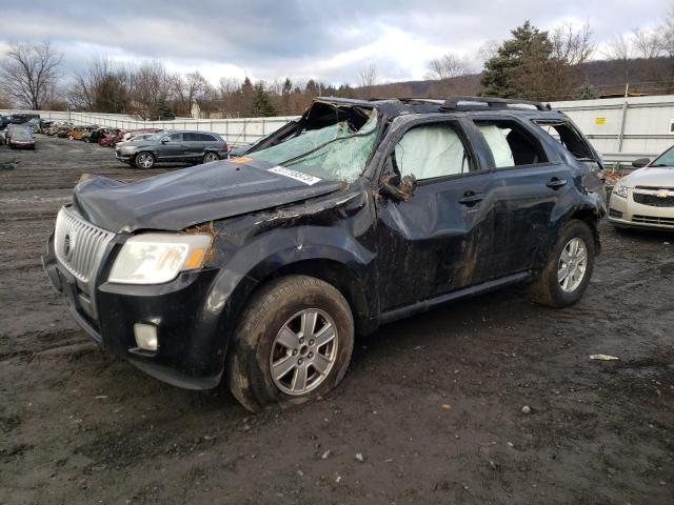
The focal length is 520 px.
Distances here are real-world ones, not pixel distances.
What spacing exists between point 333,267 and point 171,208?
3.25 feet

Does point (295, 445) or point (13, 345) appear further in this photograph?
point (13, 345)

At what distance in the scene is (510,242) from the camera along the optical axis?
415 centimetres

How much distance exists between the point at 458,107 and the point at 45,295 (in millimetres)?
4170

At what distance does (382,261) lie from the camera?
3336 mm

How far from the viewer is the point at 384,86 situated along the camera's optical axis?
2242 inches

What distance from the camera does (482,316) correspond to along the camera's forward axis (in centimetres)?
469

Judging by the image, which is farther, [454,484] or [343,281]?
[343,281]

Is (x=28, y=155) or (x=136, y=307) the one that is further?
(x=28, y=155)

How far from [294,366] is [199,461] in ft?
2.37

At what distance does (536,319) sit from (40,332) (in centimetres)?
415

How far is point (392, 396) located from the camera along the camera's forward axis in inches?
128

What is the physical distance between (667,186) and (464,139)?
213 inches

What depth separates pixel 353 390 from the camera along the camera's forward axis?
3312 mm

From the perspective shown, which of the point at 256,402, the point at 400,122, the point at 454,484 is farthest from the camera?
the point at 400,122

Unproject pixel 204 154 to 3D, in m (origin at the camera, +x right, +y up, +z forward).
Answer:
(-6.23, 4.64, 24.61)

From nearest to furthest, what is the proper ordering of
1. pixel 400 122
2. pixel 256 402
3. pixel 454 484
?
pixel 454 484 < pixel 256 402 < pixel 400 122

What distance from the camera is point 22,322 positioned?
4.31 meters

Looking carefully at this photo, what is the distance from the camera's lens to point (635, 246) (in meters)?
7.75

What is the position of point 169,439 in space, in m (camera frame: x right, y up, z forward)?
(-0.90, -1.00, 2.78)

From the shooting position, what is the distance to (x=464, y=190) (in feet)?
12.5

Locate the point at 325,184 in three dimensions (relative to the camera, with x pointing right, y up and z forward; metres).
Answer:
(-0.07, 0.42, 3.24)

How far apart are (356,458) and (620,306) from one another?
142 inches
